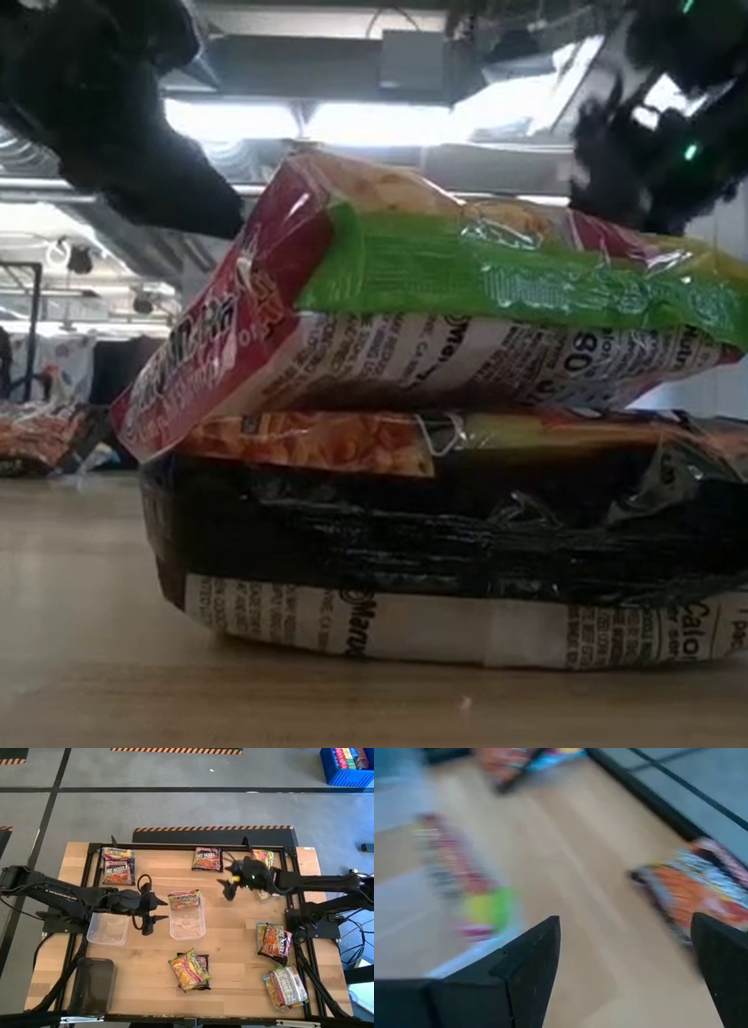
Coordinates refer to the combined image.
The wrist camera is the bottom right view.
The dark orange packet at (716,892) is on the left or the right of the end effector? Pretty sure it's right.
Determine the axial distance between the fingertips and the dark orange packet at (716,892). 155 mm forward.
